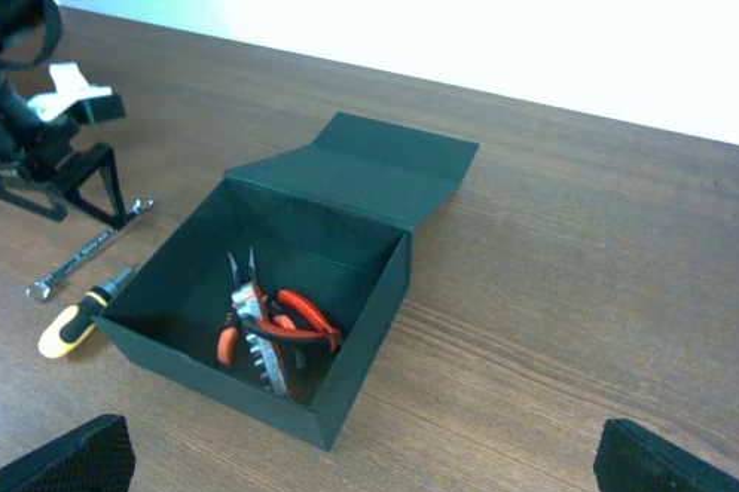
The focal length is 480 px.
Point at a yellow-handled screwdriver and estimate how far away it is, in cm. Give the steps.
Pixel: (72, 327)
Edge pixels: (44, 354), (132, 266)
Size in the image = √((132 − 44)² + (354 − 266)²) = 124 px
Physical size ≈ 11.7 cm
Depth = focal length × physical size / size in the image = 480 × 11.7 / 124 = 45.3 cm
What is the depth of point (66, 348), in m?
0.433
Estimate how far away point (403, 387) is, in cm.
41.6
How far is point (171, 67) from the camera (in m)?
0.779
